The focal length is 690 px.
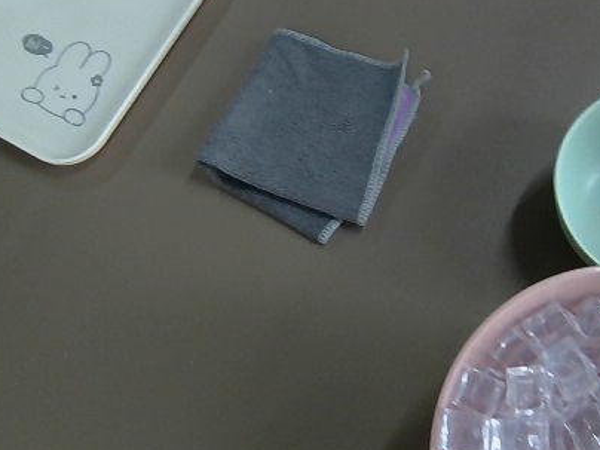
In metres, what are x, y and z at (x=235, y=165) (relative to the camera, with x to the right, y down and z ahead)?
(-0.045, -0.041, 0.481)

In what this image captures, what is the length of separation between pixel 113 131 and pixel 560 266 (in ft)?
1.092

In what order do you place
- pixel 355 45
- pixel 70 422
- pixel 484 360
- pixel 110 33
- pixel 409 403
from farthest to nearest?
pixel 110 33
pixel 355 45
pixel 70 422
pixel 409 403
pixel 484 360

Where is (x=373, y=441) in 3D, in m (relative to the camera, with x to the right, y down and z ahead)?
(0.046, 0.135, 0.420)

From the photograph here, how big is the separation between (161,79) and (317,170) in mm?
148

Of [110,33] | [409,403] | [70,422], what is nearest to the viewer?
[409,403]

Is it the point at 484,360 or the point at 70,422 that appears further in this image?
the point at 70,422

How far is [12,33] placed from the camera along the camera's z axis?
56.6 centimetres

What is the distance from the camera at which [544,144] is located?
1.537 feet

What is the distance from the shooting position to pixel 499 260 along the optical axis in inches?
17.55

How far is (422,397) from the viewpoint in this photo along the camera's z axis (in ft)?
1.392

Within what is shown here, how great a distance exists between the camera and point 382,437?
420 mm

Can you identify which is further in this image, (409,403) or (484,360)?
(409,403)

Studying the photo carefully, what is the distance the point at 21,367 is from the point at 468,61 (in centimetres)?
37.9

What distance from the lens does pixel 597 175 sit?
433 millimetres

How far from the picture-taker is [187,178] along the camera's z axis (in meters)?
0.501

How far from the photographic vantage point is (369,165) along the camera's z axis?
1.548ft

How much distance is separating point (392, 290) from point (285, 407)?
10.3 centimetres

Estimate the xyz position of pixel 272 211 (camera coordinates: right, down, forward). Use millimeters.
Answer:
(-19, -9, 480)

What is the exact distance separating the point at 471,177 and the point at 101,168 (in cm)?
26.7

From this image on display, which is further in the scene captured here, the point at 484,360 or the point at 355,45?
the point at 355,45

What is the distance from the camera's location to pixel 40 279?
19.33 inches

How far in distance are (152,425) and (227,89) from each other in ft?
0.807
